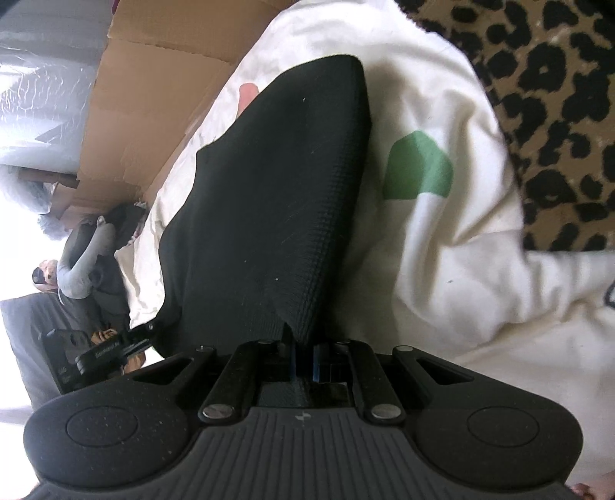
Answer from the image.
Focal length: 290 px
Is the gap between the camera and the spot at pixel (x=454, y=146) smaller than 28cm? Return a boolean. true
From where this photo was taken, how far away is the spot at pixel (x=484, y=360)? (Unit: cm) 10.8cm
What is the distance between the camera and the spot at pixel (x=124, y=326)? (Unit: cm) 60.1cm
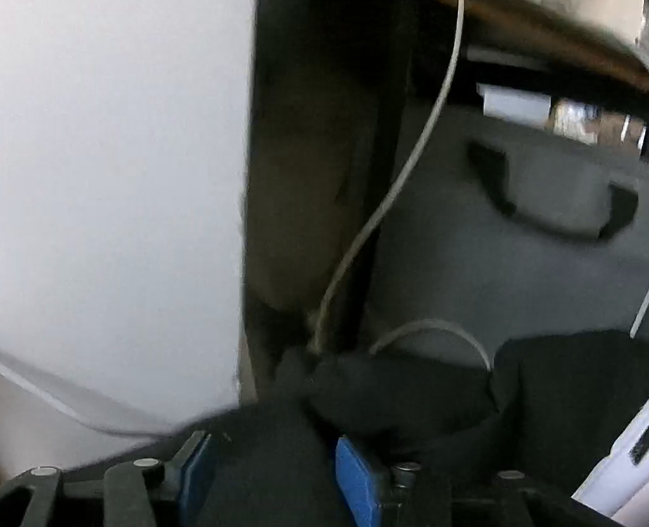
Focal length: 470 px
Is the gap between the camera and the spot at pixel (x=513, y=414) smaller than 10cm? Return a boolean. false
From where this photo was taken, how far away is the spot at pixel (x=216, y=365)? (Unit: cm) 26.8cm
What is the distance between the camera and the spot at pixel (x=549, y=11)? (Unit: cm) 33.2cm
